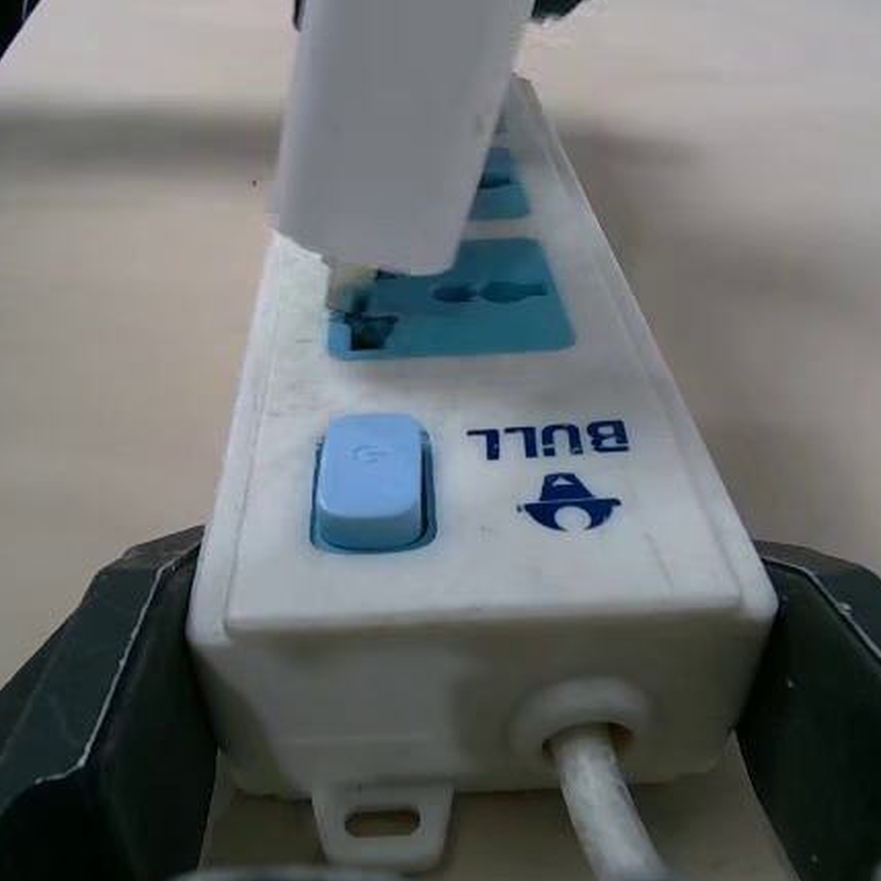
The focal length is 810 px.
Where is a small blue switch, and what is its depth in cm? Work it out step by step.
Position in the image: (370, 483)
Edges: (317, 481), (422, 481)
Size in the image = 422 − 317 = 105 px
Physical size ≈ 1.0 cm
Depth = focal length × physical size ÷ size in the image = 810 × 1.0 ÷ 105 = 7.7 cm
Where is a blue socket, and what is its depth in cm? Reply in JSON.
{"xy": [452, 315], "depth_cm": 10.7}
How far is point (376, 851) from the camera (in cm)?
8.6
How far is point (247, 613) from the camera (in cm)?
7.1
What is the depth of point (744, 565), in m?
0.074
